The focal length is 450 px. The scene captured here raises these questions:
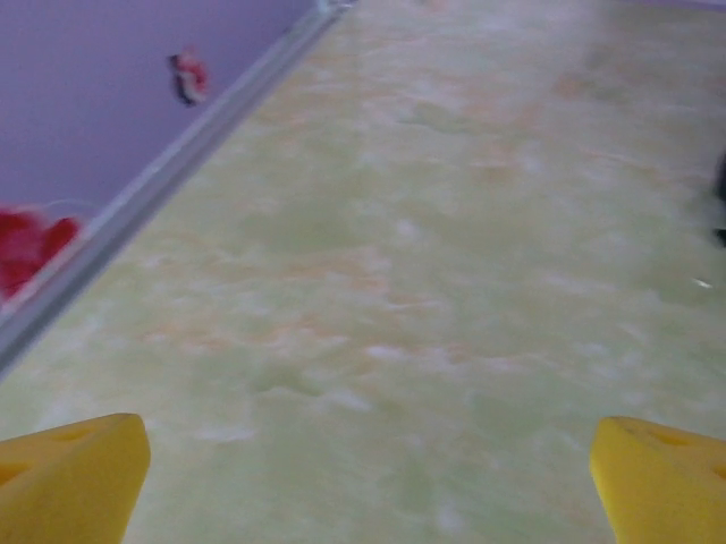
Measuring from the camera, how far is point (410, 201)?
24.0 centimetres

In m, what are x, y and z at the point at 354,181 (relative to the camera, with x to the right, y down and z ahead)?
(-0.005, -0.051, 0.252)

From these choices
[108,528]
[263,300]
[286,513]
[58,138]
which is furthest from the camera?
[58,138]

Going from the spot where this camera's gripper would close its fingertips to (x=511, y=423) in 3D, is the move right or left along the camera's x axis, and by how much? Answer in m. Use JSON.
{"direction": "right", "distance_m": 0.055}

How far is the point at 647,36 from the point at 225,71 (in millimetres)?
336

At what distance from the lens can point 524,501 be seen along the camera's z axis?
0.151 metres

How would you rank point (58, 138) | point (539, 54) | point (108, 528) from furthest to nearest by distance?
1. point (539, 54)
2. point (58, 138)
3. point (108, 528)

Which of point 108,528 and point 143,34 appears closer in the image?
point 108,528

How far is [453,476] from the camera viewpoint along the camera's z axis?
0.157 meters

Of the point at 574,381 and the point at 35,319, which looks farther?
the point at 35,319

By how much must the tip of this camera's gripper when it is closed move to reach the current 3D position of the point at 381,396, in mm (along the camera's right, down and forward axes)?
(6, 19, 81)

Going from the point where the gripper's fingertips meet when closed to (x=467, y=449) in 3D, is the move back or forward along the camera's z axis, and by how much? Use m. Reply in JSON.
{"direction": "forward", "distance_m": 0.067}

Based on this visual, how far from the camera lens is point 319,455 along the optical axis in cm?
16.4

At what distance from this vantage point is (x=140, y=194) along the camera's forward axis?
282 millimetres

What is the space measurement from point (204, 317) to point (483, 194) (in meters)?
0.156

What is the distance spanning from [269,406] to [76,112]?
223mm

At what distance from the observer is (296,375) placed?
0.600ft

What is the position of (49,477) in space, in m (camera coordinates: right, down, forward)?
(-0.048, 0.031, 0.067)

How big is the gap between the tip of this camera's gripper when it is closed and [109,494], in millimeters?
52

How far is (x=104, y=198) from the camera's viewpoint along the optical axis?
0.303 m

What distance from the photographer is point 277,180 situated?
0.255 m

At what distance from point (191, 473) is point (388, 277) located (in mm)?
114

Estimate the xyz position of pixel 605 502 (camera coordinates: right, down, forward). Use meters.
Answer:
(0.049, 0.047, 0.090)

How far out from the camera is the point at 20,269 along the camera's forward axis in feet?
0.858

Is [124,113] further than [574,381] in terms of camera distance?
Yes

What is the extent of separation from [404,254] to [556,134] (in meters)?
0.133

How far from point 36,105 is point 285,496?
0.248 meters
